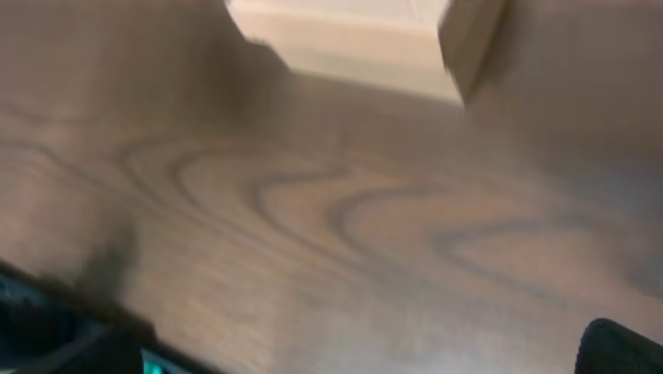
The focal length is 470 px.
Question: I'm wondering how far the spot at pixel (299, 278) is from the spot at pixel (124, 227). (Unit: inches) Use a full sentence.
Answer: The straight-line distance between the spot at pixel (124, 227) and the spot at pixel (299, 278) is 9.1 in.

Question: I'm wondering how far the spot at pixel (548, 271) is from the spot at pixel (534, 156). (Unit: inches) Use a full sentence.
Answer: The straight-line distance between the spot at pixel (534, 156) and the spot at pixel (548, 271) is 3.5 in.

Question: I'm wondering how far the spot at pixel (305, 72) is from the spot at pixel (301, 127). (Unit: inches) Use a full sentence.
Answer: The straight-line distance between the spot at pixel (301, 127) and the spot at pixel (305, 72) is 2.4 in.

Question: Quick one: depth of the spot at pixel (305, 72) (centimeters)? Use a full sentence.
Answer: From the lens, the spot at pixel (305, 72) is about 48.3 cm away.

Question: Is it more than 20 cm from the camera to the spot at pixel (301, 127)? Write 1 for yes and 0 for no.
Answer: 1

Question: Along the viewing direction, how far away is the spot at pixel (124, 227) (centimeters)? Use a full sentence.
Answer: In this image, the depth of the spot at pixel (124, 227) is roughly 52.1 cm.

